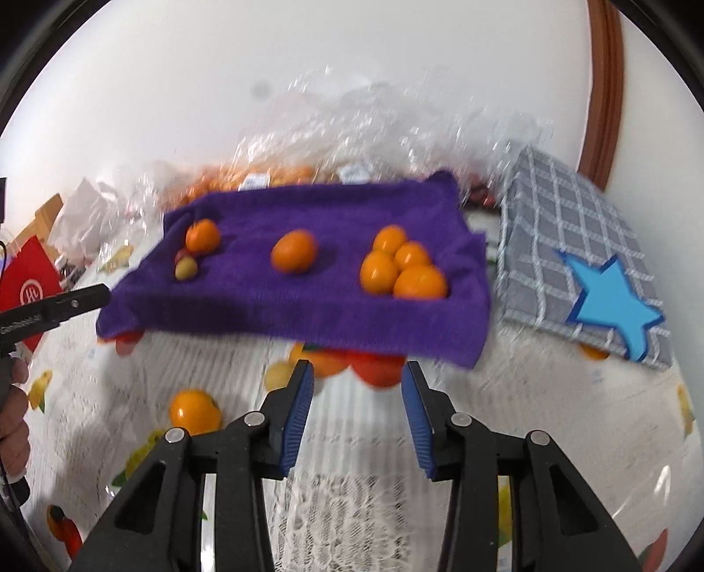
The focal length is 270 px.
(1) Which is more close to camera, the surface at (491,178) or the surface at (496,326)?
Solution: the surface at (496,326)
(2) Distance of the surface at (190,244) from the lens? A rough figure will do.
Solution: roughly 26 cm
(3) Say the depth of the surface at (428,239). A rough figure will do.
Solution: roughly 26 cm
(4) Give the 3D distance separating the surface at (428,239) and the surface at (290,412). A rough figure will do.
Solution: roughly 23 cm
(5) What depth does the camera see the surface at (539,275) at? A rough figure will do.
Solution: roughly 21 cm
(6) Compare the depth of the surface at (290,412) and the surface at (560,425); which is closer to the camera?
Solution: the surface at (290,412)
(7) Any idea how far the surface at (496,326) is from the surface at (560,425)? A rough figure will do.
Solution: roughly 10 cm
